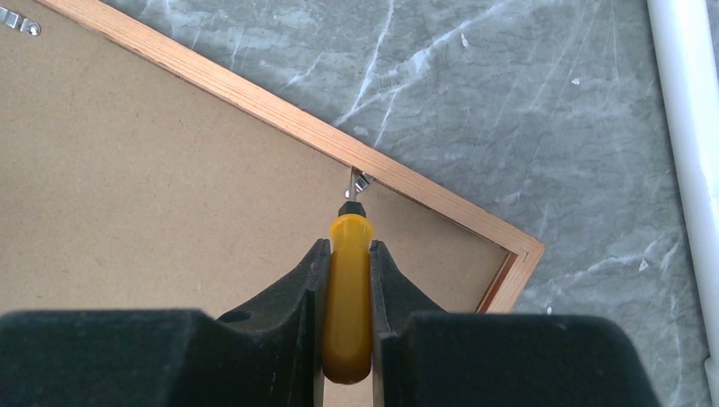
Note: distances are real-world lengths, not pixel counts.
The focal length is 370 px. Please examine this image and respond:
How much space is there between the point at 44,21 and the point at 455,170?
24.8 centimetres

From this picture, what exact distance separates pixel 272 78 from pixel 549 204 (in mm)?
193

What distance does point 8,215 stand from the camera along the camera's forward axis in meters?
0.207

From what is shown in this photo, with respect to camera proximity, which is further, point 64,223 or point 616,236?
point 616,236

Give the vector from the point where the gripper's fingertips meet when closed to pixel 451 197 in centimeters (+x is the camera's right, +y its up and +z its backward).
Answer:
(5.6, 2.1, -6.6)

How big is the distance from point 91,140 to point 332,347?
7.76 inches

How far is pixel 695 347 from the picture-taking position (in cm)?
26.0

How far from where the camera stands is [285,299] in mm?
85

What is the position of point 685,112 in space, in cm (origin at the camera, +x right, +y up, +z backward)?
(19.3, 5.4, -21.9)

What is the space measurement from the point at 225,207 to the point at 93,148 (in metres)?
0.080

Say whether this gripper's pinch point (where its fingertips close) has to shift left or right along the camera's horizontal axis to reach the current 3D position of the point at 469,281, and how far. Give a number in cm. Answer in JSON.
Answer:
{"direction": "right", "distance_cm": 7.1}

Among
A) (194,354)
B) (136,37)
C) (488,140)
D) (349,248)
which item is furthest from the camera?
(488,140)

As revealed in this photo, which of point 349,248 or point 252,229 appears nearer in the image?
point 349,248

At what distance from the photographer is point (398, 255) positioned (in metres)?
0.228

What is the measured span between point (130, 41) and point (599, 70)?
27.8cm

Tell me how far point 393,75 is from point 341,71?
0.032 meters

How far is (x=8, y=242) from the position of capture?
0.208 metres

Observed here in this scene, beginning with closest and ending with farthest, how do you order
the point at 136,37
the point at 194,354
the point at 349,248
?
the point at 194,354 < the point at 349,248 < the point at 136,37

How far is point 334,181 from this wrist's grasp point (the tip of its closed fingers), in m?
0.078

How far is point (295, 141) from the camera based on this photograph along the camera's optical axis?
0.708 feet

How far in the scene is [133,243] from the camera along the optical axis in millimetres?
214

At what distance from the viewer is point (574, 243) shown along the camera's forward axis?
9.63 inches

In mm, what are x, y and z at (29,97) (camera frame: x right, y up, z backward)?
(-187, 58, -202)

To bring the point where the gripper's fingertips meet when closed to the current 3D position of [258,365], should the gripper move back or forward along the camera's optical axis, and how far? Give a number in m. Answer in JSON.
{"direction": "back", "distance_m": 0.098}

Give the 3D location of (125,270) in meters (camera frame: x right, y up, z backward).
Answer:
(-0.142, -0.040, -0.215)

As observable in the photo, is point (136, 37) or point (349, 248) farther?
point (136, 37)

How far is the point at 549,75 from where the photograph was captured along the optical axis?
23.2cm
